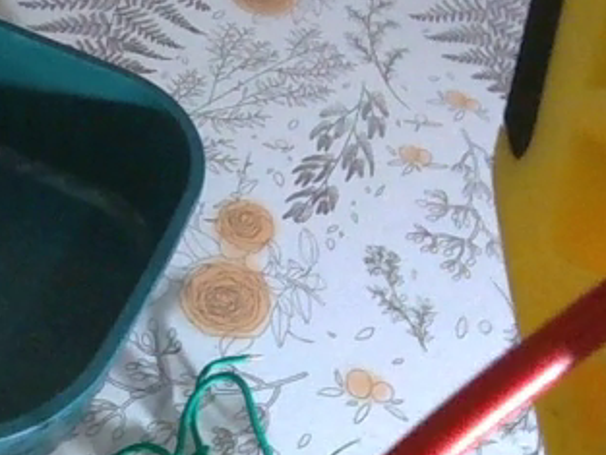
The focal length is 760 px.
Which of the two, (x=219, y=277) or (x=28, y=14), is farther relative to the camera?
(x=28, y=14)

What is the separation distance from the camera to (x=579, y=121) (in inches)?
2.50

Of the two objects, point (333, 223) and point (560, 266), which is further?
point (333, 223)

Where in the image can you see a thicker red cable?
(463, 411)

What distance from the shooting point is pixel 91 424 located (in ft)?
0.88

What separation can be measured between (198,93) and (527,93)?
0.33 metres

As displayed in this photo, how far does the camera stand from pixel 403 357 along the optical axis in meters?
0.32

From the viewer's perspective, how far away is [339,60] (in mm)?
431

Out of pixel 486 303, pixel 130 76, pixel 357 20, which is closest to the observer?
pixel 130 76

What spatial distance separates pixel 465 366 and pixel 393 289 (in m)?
0.04

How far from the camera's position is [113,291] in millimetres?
300

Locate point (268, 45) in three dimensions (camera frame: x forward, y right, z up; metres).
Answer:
(0.424, -0.020, 0.101)

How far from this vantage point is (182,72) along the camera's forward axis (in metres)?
0.40

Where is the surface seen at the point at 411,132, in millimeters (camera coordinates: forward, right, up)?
(409, 56, 50)

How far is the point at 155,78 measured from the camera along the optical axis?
0.39 meters

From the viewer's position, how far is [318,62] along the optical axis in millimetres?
425

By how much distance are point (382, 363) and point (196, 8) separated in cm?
23.2

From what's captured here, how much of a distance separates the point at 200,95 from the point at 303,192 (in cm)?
7.7
